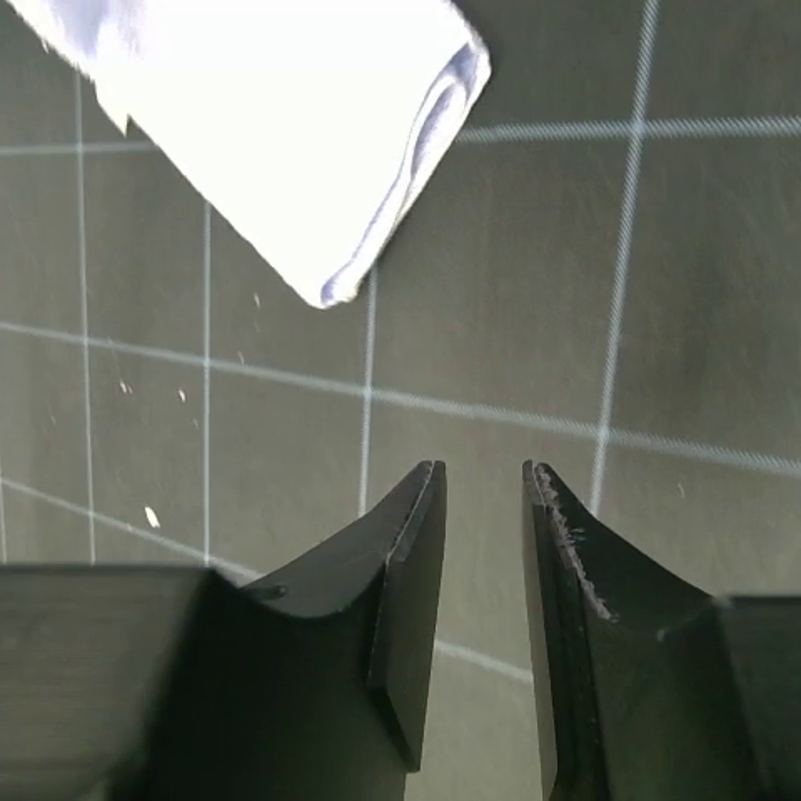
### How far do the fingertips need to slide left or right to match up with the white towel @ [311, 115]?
left by 3.0 inches

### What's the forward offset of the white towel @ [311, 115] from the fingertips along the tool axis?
7.5 inches

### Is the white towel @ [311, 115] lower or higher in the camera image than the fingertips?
higher

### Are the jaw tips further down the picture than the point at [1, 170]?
yes

